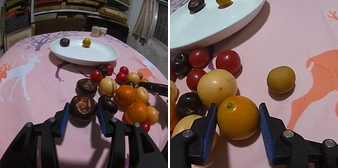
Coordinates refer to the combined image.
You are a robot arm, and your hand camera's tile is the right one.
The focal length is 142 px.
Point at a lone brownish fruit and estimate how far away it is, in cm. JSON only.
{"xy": [281, 79], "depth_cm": 12.4}
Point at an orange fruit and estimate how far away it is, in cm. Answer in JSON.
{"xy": [238, 117], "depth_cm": 10.1}
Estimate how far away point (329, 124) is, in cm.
9.9
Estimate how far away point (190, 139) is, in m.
0.070
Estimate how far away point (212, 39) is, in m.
0.190
